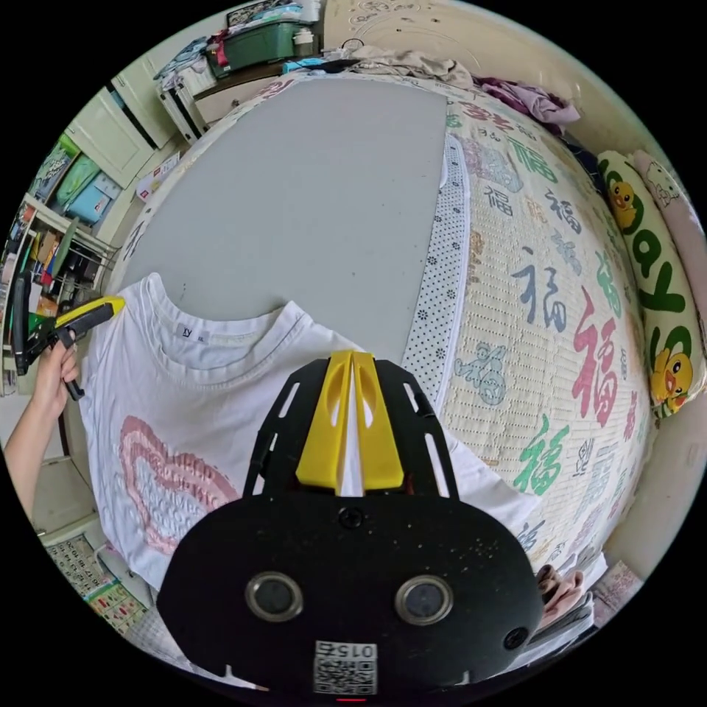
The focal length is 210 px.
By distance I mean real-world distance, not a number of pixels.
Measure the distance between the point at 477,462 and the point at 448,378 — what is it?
136mm

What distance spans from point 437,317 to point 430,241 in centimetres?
11.8

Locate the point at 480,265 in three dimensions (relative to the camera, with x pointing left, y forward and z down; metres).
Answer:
(-0.196, 0.270, -0.144)

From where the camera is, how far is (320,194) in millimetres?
267

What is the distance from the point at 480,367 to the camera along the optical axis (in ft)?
0.84

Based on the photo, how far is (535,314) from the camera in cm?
26.4

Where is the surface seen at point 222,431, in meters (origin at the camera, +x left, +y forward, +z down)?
(0.174, 0.230, 0.096)

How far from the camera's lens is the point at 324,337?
0.24 m

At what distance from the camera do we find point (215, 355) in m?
0.24

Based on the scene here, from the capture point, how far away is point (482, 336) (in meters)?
0.26

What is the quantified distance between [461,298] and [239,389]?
1.045ft

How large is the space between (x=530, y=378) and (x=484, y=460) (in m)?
0.14

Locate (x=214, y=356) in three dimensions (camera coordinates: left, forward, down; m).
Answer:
(0.186, 0.238, -0.002)

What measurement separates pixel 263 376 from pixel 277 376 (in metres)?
0.02

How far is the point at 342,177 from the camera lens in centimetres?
27.3

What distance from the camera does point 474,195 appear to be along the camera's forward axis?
11.29 inches

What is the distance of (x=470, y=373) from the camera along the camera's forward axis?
10.10 inches

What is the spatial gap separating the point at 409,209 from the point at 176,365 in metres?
0.42
